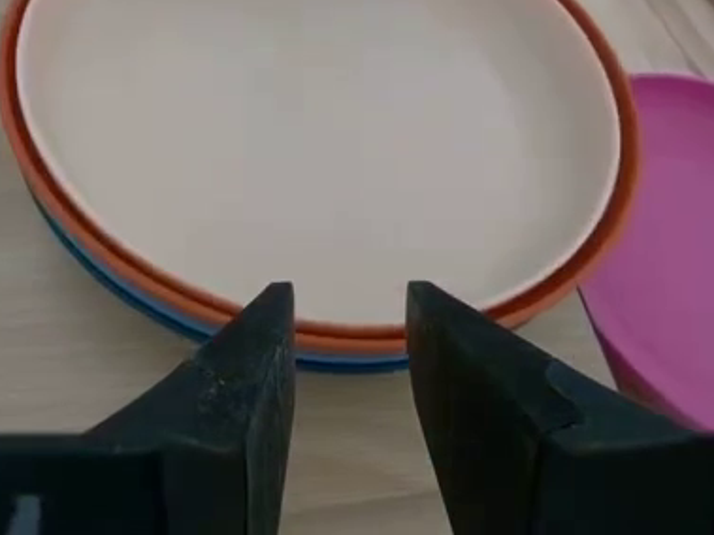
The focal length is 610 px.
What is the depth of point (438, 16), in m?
0.23
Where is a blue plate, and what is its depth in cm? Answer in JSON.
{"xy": [110, 281], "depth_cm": 15.8}
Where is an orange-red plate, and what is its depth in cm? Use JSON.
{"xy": [36, 181], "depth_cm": 15.4}
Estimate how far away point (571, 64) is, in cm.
20.6
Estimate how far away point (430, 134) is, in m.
0.20
